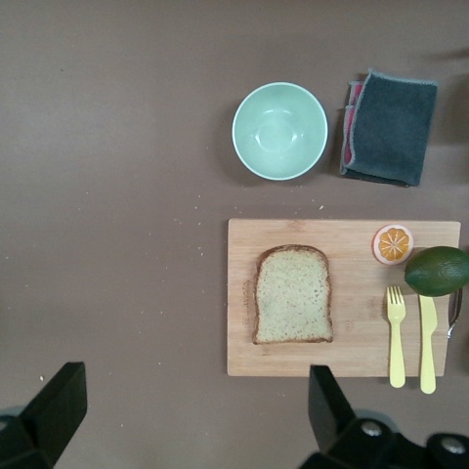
How far should the end effector advance along its axis to be level with the green bowl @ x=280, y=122 (mm)? Tell me briefly.

That'd be 361 millimetres.

left/right distance from the fingertips to the orange slice
[mm] Tell me briefly.

250 millimetres right or so.

How much should the hand move in the plane perpendicular to the gripper's axis to point right at the green bowl (mm)? Tell me briefly.

Move the gripper 87 millimetres right and 170 millimetres up.

How far does the orange slice lie from the point of view of this shot (mm)? Tell me briefly.

Looks like 529 millimetres.

wrist cam: the orange slice above or below the jaws' center line, how far
[mm] Tell me briefly.

About 9 millimetres up.

